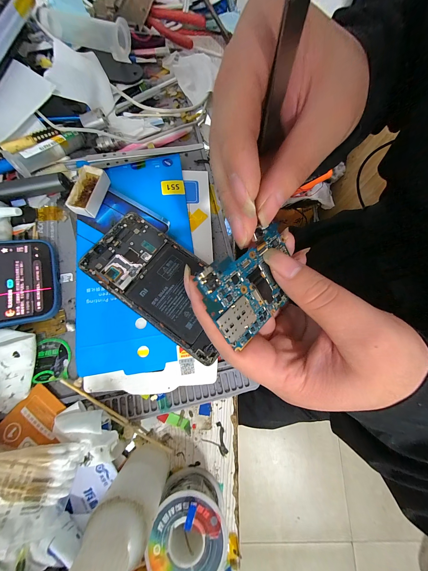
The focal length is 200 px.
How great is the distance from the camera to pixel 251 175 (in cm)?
8.6

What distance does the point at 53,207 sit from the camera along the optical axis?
0.753ft

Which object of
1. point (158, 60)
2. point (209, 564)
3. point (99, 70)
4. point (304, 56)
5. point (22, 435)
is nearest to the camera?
point (304, 56)

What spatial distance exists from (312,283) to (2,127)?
0.343 meters

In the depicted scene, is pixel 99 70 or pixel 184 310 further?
pixel 99 70

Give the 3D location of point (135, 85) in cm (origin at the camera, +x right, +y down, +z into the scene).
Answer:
(-10.0, -25.4, 25.8)

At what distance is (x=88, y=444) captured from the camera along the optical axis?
15.5cm

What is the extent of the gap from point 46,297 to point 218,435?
202 millimetres

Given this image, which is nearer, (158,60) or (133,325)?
(133,325)

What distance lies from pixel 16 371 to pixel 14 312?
0.165ft

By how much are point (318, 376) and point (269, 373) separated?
25 millimetres

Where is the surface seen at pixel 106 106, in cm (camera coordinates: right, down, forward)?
(-13.2, -22.0, 24.9)

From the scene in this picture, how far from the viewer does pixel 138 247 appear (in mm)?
202

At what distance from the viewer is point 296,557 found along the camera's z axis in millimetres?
727

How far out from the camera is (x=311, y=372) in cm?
10.8

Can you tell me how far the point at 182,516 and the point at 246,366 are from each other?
0.407ft

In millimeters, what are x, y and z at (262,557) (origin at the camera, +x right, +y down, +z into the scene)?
(170, 961, 715)

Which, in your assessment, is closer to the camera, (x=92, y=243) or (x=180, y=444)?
(x=180, y=444)

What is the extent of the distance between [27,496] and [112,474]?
5.3 centimetres

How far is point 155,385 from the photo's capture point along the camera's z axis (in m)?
0.178

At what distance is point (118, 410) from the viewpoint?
0.175 m

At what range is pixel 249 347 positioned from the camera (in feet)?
0.361

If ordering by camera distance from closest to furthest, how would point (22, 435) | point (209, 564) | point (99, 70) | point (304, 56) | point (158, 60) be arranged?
point (304, 56)
point (209, 564)
point (22, 435)
point (99, 70)
point (158, 60)
